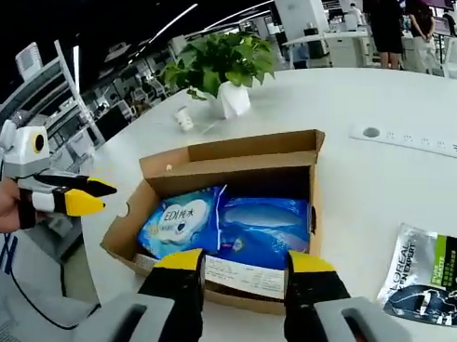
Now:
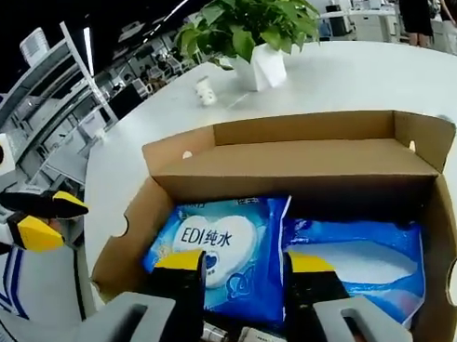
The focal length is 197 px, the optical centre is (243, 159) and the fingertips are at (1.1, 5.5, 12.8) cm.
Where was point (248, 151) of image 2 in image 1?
[210, 163]
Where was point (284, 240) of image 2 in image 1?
[219, 206]
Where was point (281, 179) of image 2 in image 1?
[228, 175]
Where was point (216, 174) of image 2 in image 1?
[188, 173]
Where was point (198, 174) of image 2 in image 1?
[176, 174]
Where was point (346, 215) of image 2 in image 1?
[267, 194]
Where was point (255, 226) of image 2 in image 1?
[207, 203]
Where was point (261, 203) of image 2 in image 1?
[211, 190]
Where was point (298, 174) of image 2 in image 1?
[236, 170]
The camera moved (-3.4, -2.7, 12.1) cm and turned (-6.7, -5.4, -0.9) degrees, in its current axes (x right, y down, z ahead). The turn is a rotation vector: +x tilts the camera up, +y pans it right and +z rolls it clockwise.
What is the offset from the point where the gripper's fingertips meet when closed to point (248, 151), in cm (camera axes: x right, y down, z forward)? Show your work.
Same point in image 1: (210, 163)
Lens distortion: small
With the camera's turn undone = (210, 163) rotated by (6.7, 5.4, 0.9) degrees = (229, 140)
Parallax in x = 229 - 248 = -19 px
Pixels from centre = 229 - 243 = -14 px
Depth = (focal length × move right - pixels from centre × move ahead) / parallax = (197 × (-3.4) - (-14) × 12.1) / (-19) = (-669.8 - (-169.4)) / (-19) = -500.4 / (-19) = 26.3 cm
Right of the camera = (x - centre x) × depth / focal length = (248 - 243) × 26.3 / 197 = 0.7 cm
Down from the camera = (y - centre y) × depth / focal length = (151 - 159) × 26.3 / 197 = -1.1 cm
Offset = (right, down, depth) - fingertips = (0.7, -1.1, 26.3) - (1.1, 5.5, 12.8) = (-0.4, -6.6, 13.5) cm
Between the fingers? no
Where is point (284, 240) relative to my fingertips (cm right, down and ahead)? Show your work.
Same point in image 1: (219, 206)
Lens distortion: too large to triangulate
Estimated depth ≈ 13.2 cm
Right of the camera ≈ 3.0 cm
Down from the camera ≈ 5.9 cm
Offset = (right, down, depth) - fingertips = (3.0, 5.9, 13.2) - (1.1, 5.5, 12.8) = (1.9, 0.4, 0.4) cm
Between the fingers? yes
